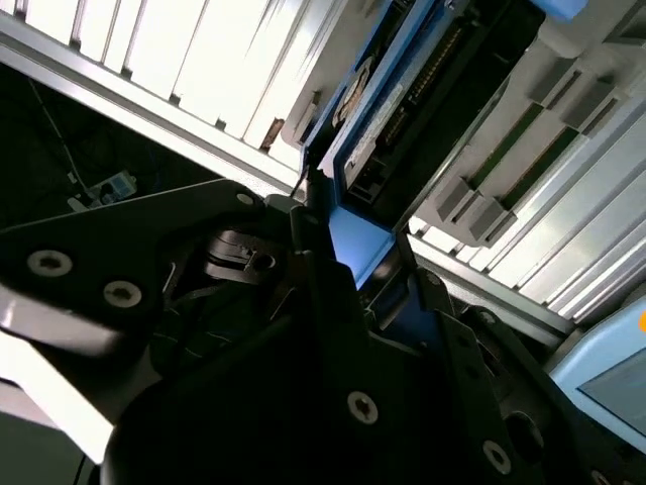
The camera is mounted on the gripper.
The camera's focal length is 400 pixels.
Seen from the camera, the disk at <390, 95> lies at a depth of 13.1 cm.
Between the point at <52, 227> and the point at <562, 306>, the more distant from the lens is the point at <562, 306>.
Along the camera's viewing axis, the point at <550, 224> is 35.9 cm out.
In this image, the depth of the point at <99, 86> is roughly 31.4 cm.
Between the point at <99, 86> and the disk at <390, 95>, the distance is 28.0 cm.
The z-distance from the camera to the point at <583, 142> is 31.2 cm.
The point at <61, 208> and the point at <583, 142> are 143.4 cm apart.
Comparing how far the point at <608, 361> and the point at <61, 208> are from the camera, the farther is the point at <61, 208>.
